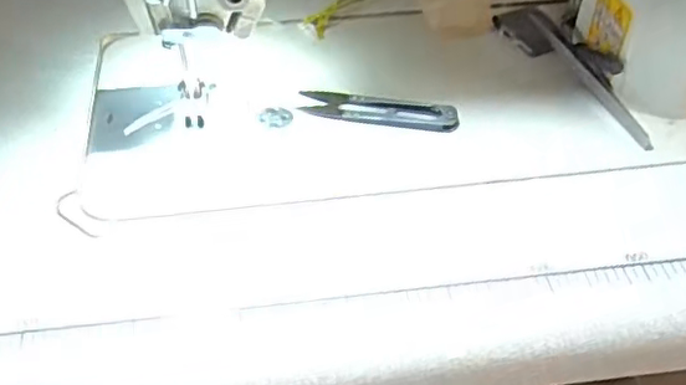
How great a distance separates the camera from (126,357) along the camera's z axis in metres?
0.330

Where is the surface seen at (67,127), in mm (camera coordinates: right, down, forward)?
(-167, -40, 435)

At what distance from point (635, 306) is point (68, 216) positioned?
0.960ft

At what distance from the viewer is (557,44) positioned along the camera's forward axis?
1.541ft

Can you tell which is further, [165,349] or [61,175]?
[61,175]

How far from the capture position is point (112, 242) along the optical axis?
370mm

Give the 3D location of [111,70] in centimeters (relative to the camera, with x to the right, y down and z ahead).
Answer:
(-15.2, -8.0, 47.1)

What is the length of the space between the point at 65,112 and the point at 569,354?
1.066ft

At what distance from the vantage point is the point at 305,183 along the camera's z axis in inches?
16.10

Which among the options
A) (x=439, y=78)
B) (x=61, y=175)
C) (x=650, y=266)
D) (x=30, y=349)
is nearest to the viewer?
(x=30, y=349)

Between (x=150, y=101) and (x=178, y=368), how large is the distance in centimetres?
18.7

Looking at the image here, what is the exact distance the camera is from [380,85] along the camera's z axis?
46.4 cm

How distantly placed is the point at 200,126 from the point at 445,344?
198 mm

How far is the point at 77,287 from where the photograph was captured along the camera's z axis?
0.347 metres

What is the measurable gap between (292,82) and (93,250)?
6.61 inches

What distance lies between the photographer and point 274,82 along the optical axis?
0.460m

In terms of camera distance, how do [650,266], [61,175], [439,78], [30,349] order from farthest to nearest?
[439,78] → [61,175] → [650,266] → [30,349]

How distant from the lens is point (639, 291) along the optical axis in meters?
0.352

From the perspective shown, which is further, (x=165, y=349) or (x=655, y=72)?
(x=655, y=72)

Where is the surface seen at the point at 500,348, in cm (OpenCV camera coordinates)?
(7.4, 7.4, 33.9)

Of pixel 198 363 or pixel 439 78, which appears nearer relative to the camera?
pixel 198 363

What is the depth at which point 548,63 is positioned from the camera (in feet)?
1.533

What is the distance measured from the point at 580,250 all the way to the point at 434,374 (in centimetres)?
10.2
